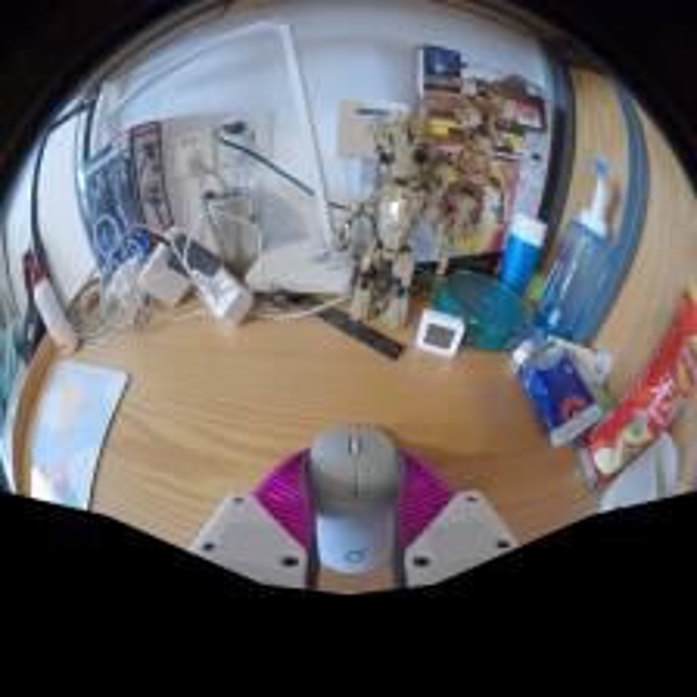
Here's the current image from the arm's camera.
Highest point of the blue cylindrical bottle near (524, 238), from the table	128 millimetres
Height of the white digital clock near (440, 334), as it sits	43 millimetres
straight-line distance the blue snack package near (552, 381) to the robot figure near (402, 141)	286 millimetres
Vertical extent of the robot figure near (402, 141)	217 millimetres
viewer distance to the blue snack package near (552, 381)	220 millimetres
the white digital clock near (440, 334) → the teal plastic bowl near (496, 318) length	83 millimetres
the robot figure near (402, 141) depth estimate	210 millimetres
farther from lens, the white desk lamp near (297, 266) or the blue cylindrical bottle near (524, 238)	the white desk lamp
